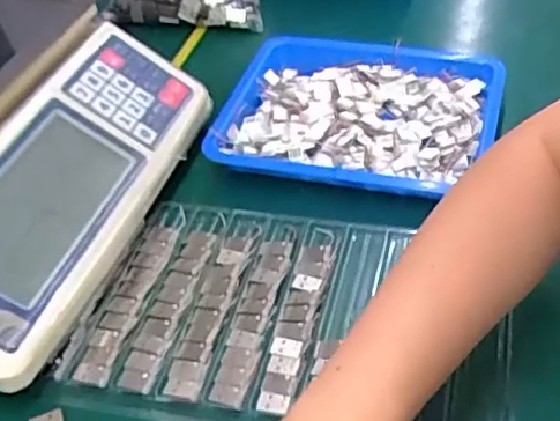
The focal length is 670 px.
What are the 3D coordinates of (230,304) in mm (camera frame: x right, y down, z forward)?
(-31, 60, 436)

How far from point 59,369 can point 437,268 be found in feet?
0.79

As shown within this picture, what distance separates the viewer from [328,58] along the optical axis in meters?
0.60

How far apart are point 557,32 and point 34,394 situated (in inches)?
22.22

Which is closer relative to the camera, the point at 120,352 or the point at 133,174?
the point at 120,352

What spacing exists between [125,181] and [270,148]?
110mm

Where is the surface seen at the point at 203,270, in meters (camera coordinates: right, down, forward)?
(-0.050, 0.040, 0.459)

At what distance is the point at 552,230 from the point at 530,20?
404mm

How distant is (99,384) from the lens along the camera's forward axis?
411 millimetres

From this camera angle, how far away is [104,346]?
0.43 metres

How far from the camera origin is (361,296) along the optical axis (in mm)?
430

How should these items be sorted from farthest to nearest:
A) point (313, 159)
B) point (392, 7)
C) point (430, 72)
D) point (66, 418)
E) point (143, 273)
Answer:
point (392, 7) → point (430, 72) → point (313, 159) → point (143, 273) → point (66, 418)

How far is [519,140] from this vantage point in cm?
36.3

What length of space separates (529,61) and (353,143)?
228 millimetres

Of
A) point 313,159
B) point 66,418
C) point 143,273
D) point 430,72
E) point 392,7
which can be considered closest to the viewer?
point 66,418

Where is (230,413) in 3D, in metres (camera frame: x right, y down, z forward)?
(-0.027, 0.115, 0.387)

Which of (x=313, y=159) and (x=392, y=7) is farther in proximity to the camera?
(x=392, y=7)

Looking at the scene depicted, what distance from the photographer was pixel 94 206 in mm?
472

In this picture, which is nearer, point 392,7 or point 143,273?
point 143,273

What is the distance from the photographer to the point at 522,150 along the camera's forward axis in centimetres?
35.6

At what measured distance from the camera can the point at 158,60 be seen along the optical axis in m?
0.55

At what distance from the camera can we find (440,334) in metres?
0.31

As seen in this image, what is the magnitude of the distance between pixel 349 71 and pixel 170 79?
0.15 metres
